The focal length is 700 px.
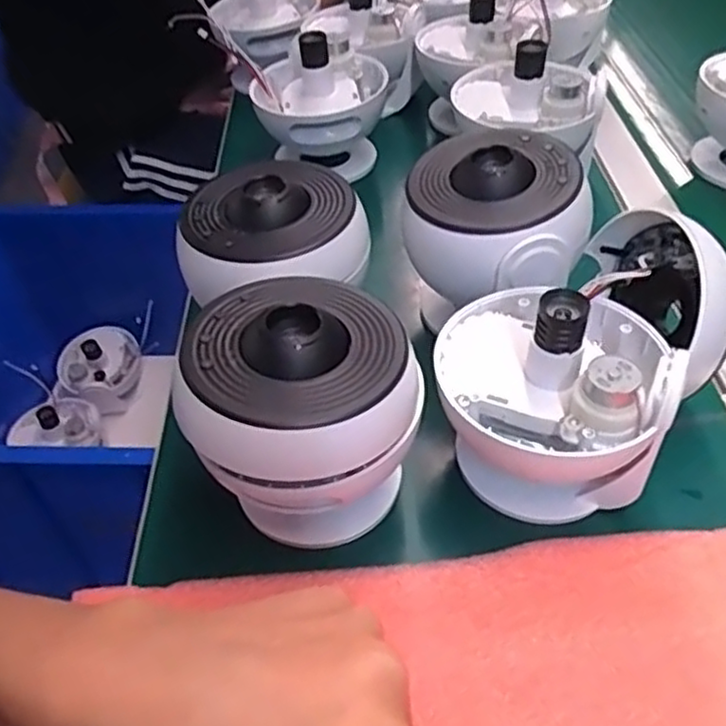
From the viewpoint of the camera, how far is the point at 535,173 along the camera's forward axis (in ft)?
1.360

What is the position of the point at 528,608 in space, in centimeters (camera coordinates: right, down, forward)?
(7.9, 11.7, 33.4)

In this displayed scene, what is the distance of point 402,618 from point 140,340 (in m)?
0.787

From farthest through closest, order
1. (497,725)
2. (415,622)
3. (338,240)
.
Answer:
(338,240) → (415,622) → (497,725)

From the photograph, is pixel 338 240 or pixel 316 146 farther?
pixel 316 146

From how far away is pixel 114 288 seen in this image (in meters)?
0.986

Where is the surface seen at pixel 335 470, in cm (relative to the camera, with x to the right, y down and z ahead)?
(-1.2, 4.7, 30.5)

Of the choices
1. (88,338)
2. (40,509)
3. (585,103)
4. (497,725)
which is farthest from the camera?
(88,338)

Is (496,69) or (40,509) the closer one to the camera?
(496,69)

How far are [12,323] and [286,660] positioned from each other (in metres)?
0.935

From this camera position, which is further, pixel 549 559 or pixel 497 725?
pixel 549 559

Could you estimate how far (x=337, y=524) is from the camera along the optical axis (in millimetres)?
370

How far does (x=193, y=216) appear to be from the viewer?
1.333 feet

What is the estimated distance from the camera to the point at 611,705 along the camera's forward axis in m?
0.302

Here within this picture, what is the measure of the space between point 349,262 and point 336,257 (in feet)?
0.036

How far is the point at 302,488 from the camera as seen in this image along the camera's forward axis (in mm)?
311

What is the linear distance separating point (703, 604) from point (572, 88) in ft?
1.211

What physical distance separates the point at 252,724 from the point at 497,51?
0.573m

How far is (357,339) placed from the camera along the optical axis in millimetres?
325

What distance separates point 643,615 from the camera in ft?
1.078

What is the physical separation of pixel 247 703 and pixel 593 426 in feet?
0.672

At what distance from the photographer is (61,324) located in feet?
3.297

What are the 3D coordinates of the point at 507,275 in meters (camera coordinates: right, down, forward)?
(0.083, -0.050, 0.401)
